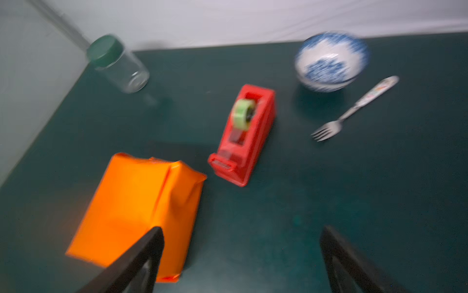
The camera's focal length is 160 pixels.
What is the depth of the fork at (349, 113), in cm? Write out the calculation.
Real size ≈ 19.1 cm
Edge pixels: (315, 140), (398, 77)
Size in the image = √((398 − 315)² + (140 − 77)²) = 104 px
Distance = focal length × real size / size in the image = 160 × 19.1 / 104 = 29.4 cm
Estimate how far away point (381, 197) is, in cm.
23.3
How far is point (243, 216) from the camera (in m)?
0.265
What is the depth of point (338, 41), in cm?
31.0
